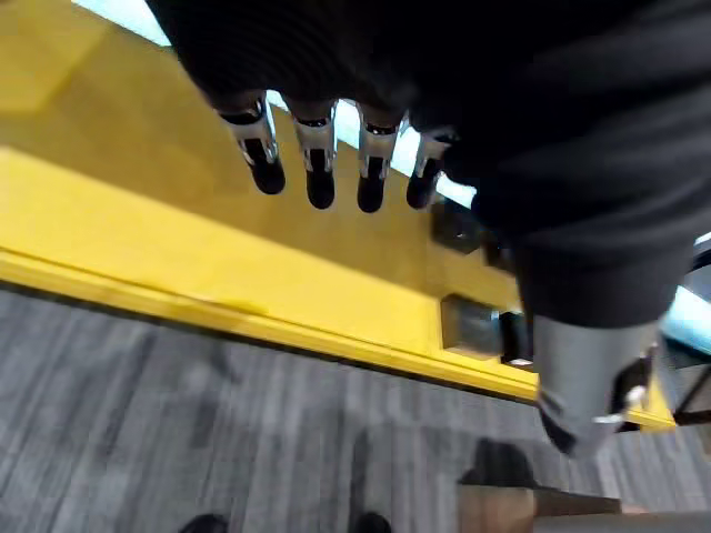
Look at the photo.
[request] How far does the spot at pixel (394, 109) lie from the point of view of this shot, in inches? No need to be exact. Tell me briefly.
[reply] 3 in, roughly.
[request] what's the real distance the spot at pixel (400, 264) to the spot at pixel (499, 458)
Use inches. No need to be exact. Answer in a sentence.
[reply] That's roughly 21 in.
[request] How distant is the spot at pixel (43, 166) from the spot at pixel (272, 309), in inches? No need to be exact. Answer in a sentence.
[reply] It comes to 13 in.
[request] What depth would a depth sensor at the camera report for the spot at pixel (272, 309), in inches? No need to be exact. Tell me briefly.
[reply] Roughly 20 in.
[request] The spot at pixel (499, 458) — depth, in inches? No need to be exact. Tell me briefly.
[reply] About 33 in from the camera.
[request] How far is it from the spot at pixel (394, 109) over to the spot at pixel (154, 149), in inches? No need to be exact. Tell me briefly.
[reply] About 22 in, straight-line.
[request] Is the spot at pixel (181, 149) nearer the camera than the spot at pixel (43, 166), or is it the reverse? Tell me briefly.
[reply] the spot at pixel (43, 166)
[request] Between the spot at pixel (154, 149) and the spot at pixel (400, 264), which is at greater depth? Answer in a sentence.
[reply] The spot at pixel (400, 264) lies farther out.
